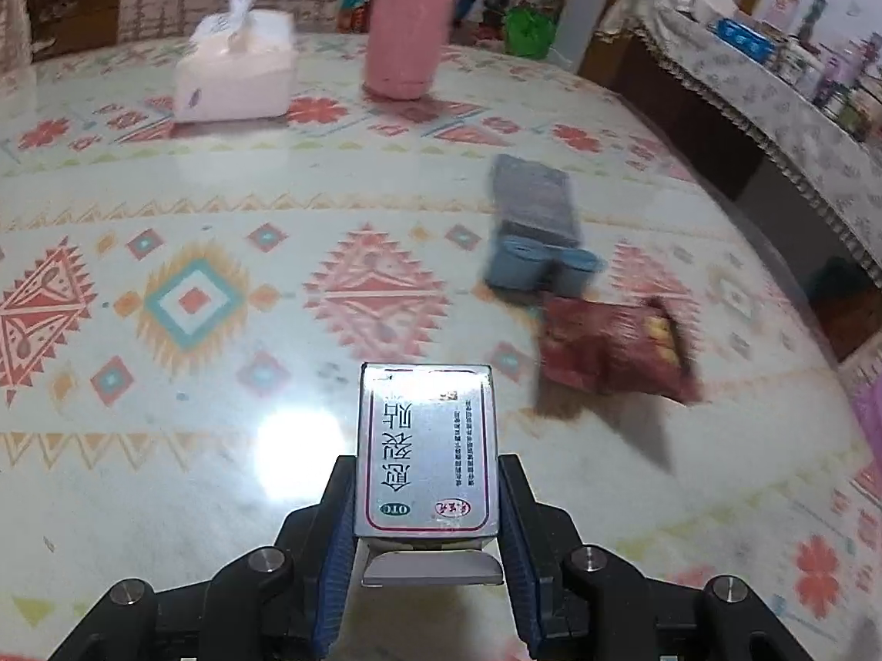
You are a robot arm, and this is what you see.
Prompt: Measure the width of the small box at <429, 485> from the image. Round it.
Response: 3 cm.

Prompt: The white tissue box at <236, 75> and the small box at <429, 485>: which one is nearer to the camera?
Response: The small box.

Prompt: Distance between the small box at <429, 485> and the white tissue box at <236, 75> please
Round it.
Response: 32 cm.

